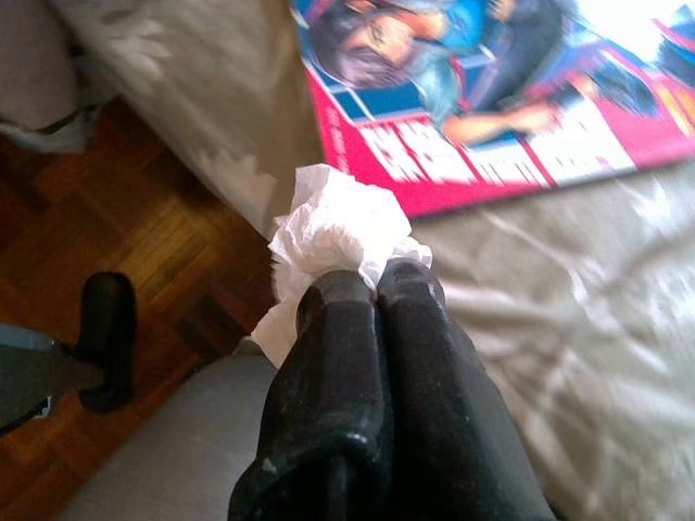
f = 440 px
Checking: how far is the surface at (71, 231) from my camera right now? 658 mm
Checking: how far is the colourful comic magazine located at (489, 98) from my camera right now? 220 mm
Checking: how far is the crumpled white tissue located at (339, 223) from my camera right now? 105 mm
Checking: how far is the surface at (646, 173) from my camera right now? 233 mm
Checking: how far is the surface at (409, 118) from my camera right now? 218 mm
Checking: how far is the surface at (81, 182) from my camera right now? 652 mm
